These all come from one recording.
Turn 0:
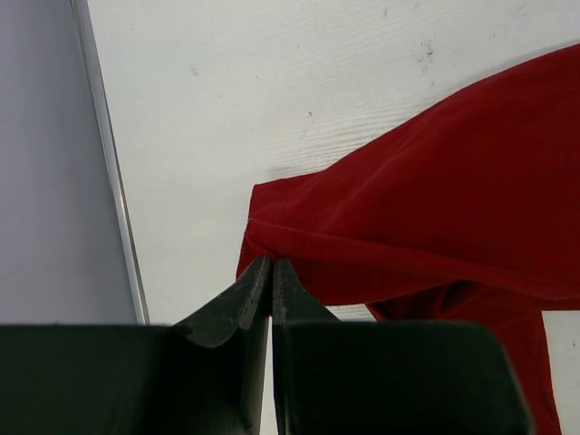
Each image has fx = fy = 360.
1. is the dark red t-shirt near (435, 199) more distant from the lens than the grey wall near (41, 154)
nope
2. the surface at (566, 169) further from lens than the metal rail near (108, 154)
nope
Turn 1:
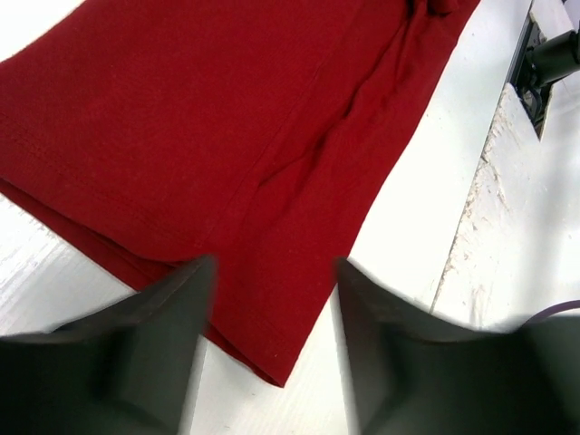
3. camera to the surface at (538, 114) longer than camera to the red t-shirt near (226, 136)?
yep
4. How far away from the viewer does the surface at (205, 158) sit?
Maybe 22.8 cm.
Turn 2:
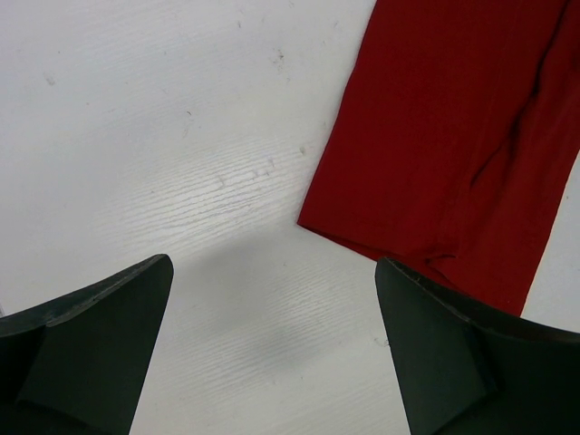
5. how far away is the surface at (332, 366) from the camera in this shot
Maybe 31.8 cm.
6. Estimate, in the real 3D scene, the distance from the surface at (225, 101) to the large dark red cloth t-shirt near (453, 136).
About 21.3 cm, straight-line.
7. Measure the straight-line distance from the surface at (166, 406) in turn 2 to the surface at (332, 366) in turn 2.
approx 14.7 cm
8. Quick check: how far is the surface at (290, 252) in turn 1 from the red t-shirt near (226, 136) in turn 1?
Straight line: 9.3 cm.
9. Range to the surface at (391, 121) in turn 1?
The camera is 34.3 cm from the surface at (391, 121) in turn 1.
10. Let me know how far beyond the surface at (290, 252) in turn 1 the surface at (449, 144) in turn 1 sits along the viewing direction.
15.0 cm farther.
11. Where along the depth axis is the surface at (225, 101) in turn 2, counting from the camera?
Maybe 30.9 cm.
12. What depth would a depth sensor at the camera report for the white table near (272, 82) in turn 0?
Maybe 28.7 cm.
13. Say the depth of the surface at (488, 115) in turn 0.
Around 21.5 cm.
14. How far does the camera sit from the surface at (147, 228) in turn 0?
Somewhere near 34.3 cm.
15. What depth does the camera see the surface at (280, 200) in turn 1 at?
Maybe 25.8 cm.
